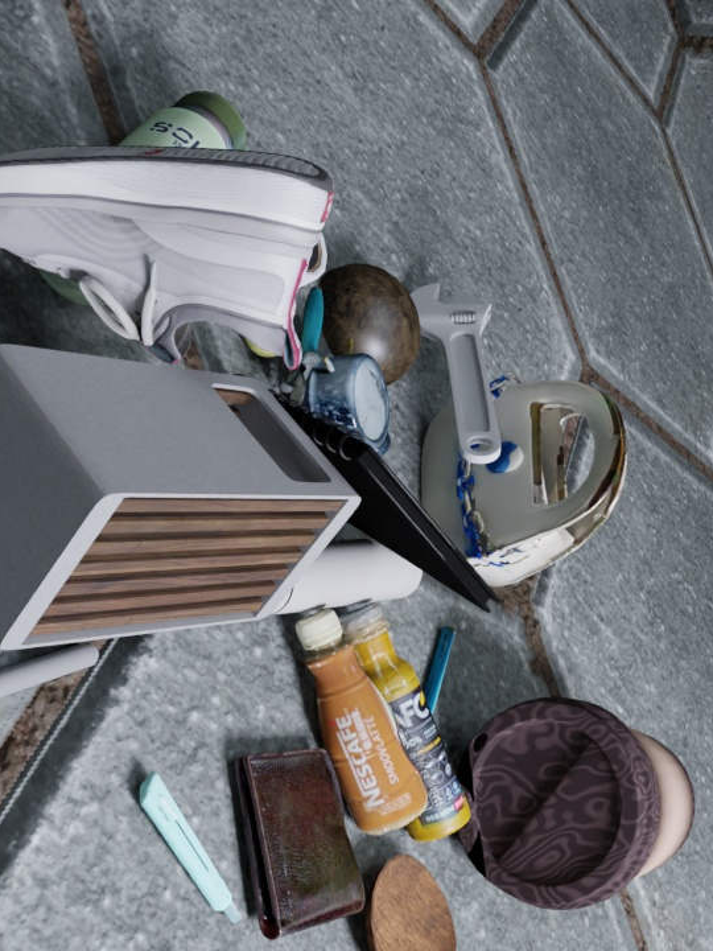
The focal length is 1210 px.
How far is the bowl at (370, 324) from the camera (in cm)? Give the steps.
Opposite edges: (385, 270), (385, 383)
True size across the view ≈ 10.6 cm
Size in pixels = 383 − 270 = 113 px
Distance from the camera = focal length × true size / size in pixels = 1210 × 10.6 / 113 = 113.5 cm
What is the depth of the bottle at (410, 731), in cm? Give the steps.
Opposite edges: (369, 603), (444, 838)
True size across the view ≈ 19.6 cm
Size in pixels = √((444 − 369)² + (838 − 603)²) = 247 px
Distance from the camera = focal length × true size / size in pixels = 1210 × 19.6 / 247 = 96.0 cm
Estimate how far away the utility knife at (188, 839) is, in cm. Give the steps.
Opposite edges: (143, 781), (237, 922)
True size across the view ≈ 10.8 cm
Size in pixels = √((237 − 143)² + (922 − 781)²) = 169 px
Distance from the camera = focal length × true size / size in pixels = 1210 × 10.8 / 169 = 77.3 cm
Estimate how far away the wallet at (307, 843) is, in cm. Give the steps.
Opposite edges: (285, 752), (314, 926)
True size across the view ≈ 12.3 cm
Size in pixels = √((314 − 285)² + (926 − 752)²) = 176 px
Distance from the camera = focal length × true size / size in pixels = 1210 × 12.3 / 176 = 84.6 cm
